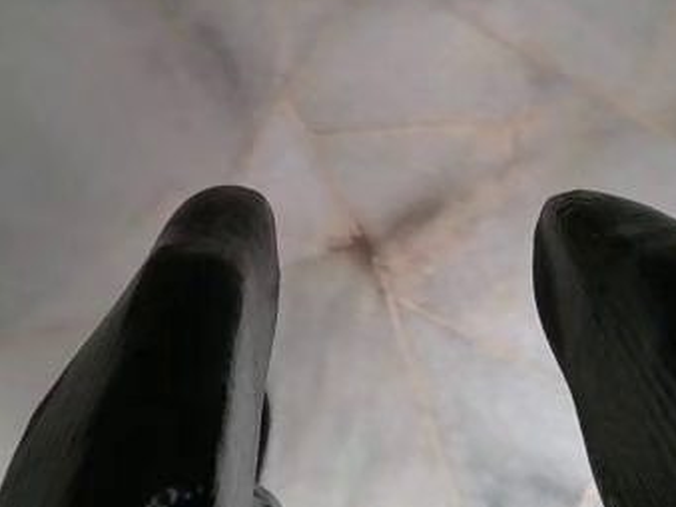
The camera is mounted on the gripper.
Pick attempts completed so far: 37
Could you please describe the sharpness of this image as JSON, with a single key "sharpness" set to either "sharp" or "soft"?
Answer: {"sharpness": "soft"}
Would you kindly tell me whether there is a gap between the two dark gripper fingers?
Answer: Yes, there is an open gap between the two dark fingers.
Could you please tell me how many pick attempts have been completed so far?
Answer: So far, 37 pick attempts have been completed.
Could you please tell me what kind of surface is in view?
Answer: A pale, veined, marble-like surface
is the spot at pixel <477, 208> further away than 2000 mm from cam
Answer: Nope.
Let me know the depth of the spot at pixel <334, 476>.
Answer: Approx. 651 mm.
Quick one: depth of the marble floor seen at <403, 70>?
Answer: Approx. 676 mm.
